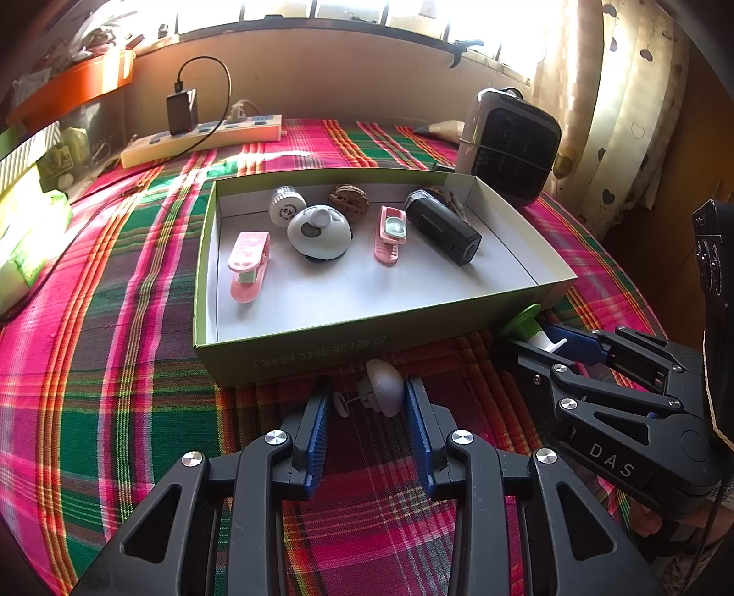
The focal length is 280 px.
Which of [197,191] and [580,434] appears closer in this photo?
[580,434]

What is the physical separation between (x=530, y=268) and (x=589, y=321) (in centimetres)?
7.7

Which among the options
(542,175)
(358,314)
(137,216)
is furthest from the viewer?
(542,175)

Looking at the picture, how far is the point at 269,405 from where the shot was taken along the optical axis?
119 millimetres

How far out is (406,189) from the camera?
0.234 meters

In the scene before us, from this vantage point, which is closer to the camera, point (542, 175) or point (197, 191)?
point (197, 191)

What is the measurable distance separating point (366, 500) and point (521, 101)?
0.367 m

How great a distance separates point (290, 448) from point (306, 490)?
0.014 meters

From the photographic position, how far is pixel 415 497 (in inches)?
4.02

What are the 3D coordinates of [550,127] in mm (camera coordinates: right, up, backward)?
(204, 205, -215)

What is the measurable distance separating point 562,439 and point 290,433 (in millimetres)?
99

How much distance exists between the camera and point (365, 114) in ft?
1.590

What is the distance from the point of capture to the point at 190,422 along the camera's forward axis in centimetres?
10.5

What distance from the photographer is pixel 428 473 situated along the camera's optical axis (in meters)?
0.069

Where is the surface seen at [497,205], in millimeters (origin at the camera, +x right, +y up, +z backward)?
(121, 99, -229)

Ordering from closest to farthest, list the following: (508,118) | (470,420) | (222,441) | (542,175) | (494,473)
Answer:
(494,473) → (222,441) → (470,420) → (508,118) → (542,175)

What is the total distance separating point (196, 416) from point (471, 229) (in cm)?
20.4

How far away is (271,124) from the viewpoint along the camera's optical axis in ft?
1.007

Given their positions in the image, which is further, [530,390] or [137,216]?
[137,216]

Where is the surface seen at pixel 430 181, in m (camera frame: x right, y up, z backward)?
(0.059, 0.119, -0.235)

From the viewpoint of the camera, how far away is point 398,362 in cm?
14.3

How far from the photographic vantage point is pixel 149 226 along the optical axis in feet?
0.593

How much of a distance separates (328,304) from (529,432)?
136 millimetres
